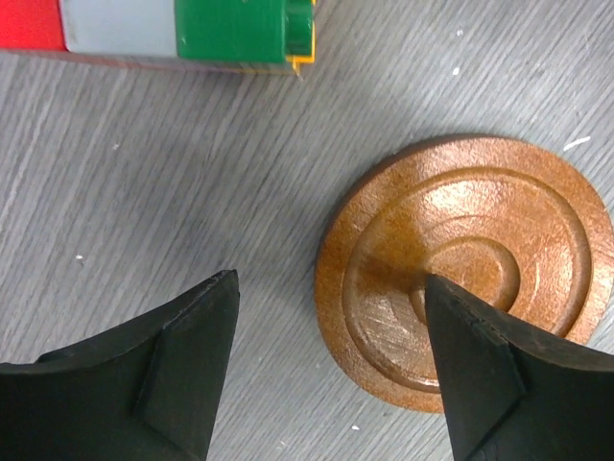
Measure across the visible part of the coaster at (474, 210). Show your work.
Real span ≈ 10.7 cm
Edge pixels: (321, 328), (598, 196)
Apparent span = √((598 - 321)² + (328 - 196)²) = 307 px
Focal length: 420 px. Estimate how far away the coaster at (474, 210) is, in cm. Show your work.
Depth = focal length × real span / apparent span = 420 × 10.7 / 307 = 14.6 cm
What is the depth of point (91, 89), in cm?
13.2
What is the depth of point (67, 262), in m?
0.15
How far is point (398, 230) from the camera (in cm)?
14.3
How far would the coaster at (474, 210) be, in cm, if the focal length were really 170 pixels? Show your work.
Depth = focal length × real span / apparent span = 170 × 10.7 / 307 = 5.9 cm
